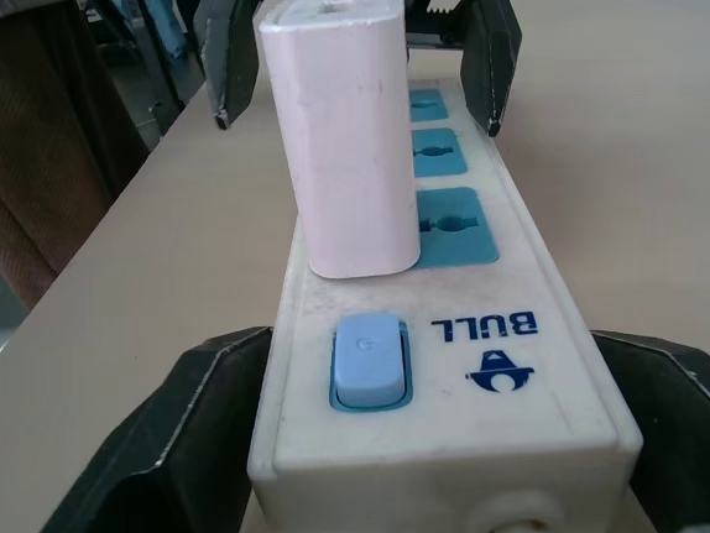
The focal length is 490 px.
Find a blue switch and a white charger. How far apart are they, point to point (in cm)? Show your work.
Blue switch: pixel (369, 359), depth ≈ 7.6 cm
White charger: pixel (340, 135), depth ≈ 8.0 cm
Offset in the image plane ≈ 3.6 cm
Depth offset = 8.0 - 7.6 = 0.4 cm
Straight-line distance = sqrt(offset in the image plane^2 + depth offset^2) = sqrt(3.6^2 + 0.4^2) = 3.6 cm
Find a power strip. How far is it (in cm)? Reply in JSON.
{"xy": [432, 371], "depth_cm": 7.7}
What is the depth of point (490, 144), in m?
0.140
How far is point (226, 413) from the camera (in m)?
0.074
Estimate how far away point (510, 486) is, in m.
0.069
